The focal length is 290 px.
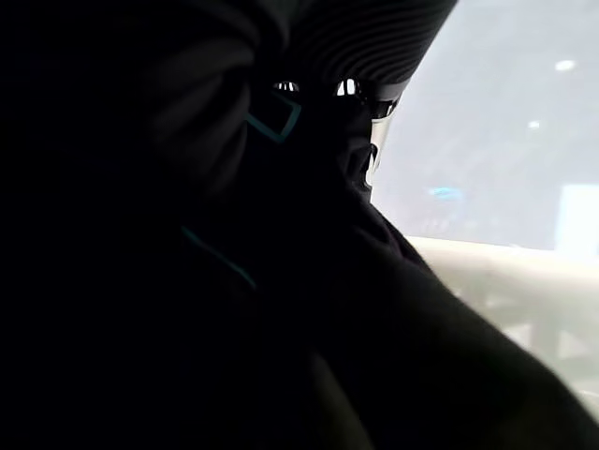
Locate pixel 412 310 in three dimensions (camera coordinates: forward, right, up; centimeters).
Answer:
(6.2, 2.7, -1.5)

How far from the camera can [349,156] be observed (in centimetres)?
10.7

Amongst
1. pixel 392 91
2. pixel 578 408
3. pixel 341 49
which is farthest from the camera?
pixel 392 91

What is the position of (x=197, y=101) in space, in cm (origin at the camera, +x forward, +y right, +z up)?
(6.2, -1.8, 2.8)

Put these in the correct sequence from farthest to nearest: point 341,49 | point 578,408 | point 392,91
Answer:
point 392,91 > point 341,49 > point 578,408

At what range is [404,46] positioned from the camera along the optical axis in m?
0.101

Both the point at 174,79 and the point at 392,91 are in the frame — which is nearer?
the point at 174,79

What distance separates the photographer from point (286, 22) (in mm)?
66

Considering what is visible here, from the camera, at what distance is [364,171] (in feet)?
0.449

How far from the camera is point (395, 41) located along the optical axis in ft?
0.315

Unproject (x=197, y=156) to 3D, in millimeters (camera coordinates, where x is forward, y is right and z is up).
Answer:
(68, -20, 19)

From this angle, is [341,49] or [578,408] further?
[341,49]

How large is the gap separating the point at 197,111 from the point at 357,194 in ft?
0.172

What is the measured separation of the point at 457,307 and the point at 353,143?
2.64 inches

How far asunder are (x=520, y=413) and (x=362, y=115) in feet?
0.331

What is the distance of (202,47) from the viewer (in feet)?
0.179

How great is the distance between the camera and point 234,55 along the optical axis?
0.061 m

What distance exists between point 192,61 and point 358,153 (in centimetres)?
7.6

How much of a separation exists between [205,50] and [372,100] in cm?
9.5

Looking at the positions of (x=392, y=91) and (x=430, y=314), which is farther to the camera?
(x=392, y=91)

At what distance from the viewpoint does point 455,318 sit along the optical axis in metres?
0.058

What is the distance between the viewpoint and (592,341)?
0.353 m

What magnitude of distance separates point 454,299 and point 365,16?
0.267ft
